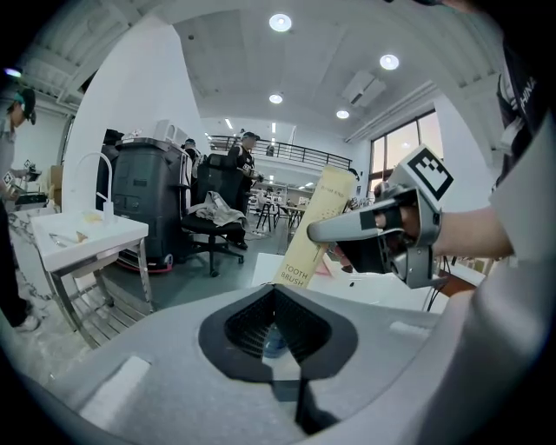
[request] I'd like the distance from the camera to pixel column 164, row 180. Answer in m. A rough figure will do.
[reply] 0.8 m
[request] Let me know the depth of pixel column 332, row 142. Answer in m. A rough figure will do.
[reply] 5.7 m
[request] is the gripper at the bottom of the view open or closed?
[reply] the dark jaws at the bottom look open, with a gap between them.
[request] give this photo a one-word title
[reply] workshop
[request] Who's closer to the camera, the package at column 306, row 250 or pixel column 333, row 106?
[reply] The package at column 306, row 250
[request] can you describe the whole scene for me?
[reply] it's a fisheye view of a bright, high-ceilinged indoor workspace with a few people standing around, an office chair, a big dark bin and a small white sink table on the left. on the right, an arm reaches in with a gripper-like device carrying a black and white square marker, next to a tall pale yellow box. the camera's own grey and black gripper fills the bottom of the frame.
